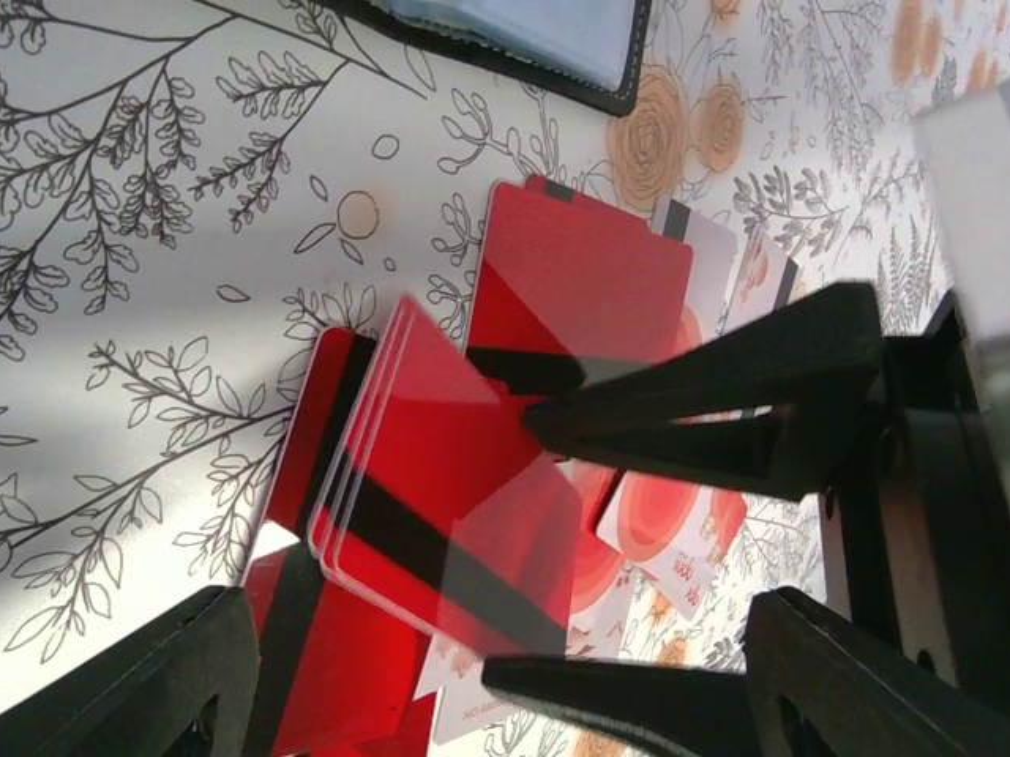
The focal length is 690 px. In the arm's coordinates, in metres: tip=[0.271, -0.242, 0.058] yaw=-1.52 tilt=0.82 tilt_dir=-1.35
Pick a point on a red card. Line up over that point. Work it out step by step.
Red card: pixel (341, 653)
Spot straight below the gripper: (379, 549)
Error right in the picture ≈ 0.004 m
Error up in the picture ≈ -0.037 m
Picture right, in the arm's axes = (cos(yaw), sin(yaw)) = (cos(-1.52), sin(-1.52)) = (0.051, -0.999)
Picture up, in the arm's axes = (-sin(yaw), cos(yaw)) = (0.999, 0.051)
Move = error right · picture right + error up · picture up = 0.004 · (0.051, -0.999) + (-0.037) · (0.999, 0.051) = (-0.037, -0.006) m
New position = tip + move = (0.271, -0.242) + (-0.037, -0.006) = (0.234, -0.248) m
Length of the move = √((-0.037)² + (-0.006)²) = 0.037 m
Lined up before the move (within 0.02 m)? 0.037 ≥ 0.02, so no
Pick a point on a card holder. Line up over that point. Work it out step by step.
Card holder: pixel (444, 40)
Spot straight below the gripper: (379, 549)
Error right in the picture ≈ 0.039 m
Error up in the picture ≈ 0.083 m
Picture right, in the arm's axes = (cos(yaw), sin(yaw)) = (cos(-1.52), sin(-1.52)) = (0.051, -0.999)
Picture up, in the arm's axes = (-sin(yaw), cos(yaw)) = (0.999, 0.051)
Move = error right · picture right + error up · picture up = 0.039 · (0.051, -0.999) + 0.083 · (0.999, 0.051) = (0.085, -0.035) m
New position = tip + move = (0.271, -0.242) + (0.085, -0.035) = (0.356, -0.277) m
Length of the move = √(0.085² + (-0.035)²) = 0.092 m
Lined up before the move (within 0.02 m)? 0.092 ≥ 0.02, so no
